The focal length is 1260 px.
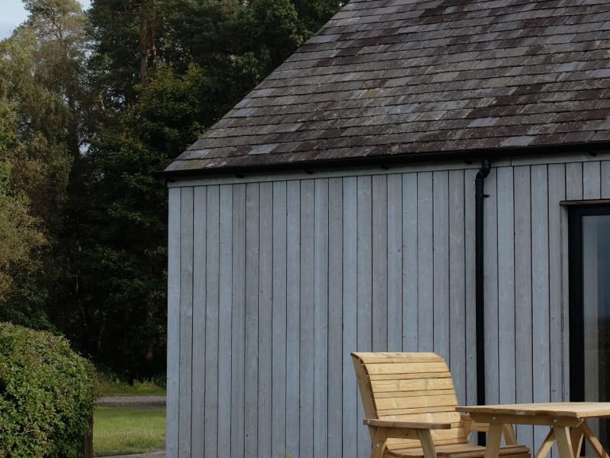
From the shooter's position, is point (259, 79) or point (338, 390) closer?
point (338, 390)

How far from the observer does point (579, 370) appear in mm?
9258

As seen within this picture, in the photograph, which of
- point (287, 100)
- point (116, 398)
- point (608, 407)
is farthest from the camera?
point (116, 398)

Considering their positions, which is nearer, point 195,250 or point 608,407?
point 608,407

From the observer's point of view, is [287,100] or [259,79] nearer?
[287,100]

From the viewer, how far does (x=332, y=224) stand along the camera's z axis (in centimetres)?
1027

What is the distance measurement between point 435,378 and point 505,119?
2.72 meters

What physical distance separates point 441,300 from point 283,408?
1635mm

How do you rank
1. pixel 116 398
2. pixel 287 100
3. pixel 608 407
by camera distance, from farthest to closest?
pixel 116 398 → pixel 287 100 → pixel 608 407

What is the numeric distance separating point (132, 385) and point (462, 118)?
2203cm

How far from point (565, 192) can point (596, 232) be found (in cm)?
36

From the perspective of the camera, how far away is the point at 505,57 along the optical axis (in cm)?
1099

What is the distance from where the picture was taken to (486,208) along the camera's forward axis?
965 centimetres

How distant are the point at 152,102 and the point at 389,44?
66.2 feet

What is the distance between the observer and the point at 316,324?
1028cm

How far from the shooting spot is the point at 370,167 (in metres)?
10.1

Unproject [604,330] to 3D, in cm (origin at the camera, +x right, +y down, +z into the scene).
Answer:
(218, 74, 919)

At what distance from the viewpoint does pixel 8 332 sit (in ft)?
30.6

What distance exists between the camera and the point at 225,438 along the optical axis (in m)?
10.6

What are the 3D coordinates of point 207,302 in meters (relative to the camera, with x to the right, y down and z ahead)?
(-0.83, 0.63, 10.77)

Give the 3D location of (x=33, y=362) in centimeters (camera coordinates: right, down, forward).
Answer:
(-205, 101, 952)

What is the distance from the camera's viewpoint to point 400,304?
9989mm

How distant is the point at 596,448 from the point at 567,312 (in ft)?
5.64
